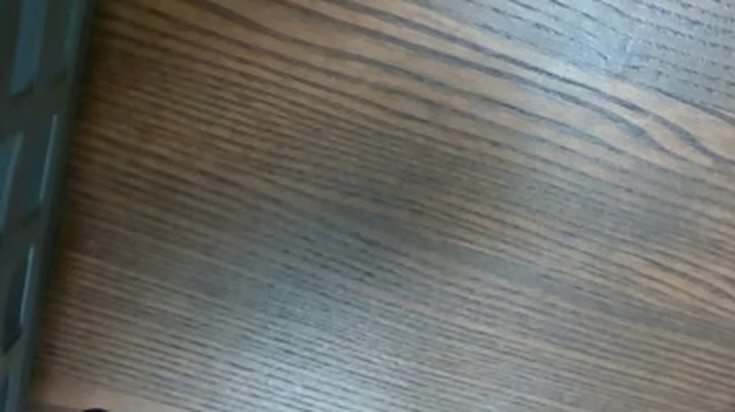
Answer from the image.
Q: Distance of the spot at pixel (x=700, y=88) from the lens?
A: 0.217 metres
B: 0.304 metres
A: A
Q: How far is the spot at pixel (x=549, y=216) from where the picture was taken?
A: 0.446 metres
B: 0.232 metres
C: 0.063 metres
D: 0.121 metres
A: B
Q: If you stretched a string from the spot at pixel (x=306, y=203) straight to the spot at pixel (x=593, y=197), how long would it be?
A: 0.068 metres
B: 0.099 metres
A: B
Q: Quick one: depth of the spot at pixel (x=306, y=203)?
A: 0.237 metres
B: 0.431 metres
A: A
